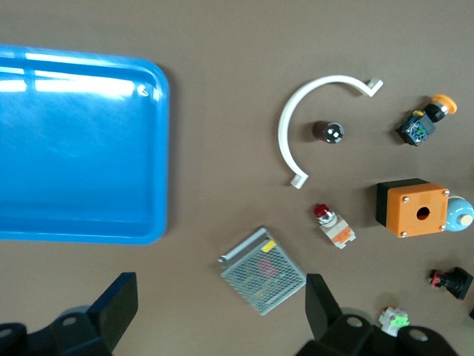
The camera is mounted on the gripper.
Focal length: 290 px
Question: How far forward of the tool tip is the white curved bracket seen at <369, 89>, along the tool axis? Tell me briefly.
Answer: 26.5 cm.

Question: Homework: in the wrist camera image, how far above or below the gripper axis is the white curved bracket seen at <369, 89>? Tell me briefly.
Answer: I'd say 17.3 cm up.

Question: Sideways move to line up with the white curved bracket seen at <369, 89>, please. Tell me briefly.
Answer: Around 19.8 cm to the right.

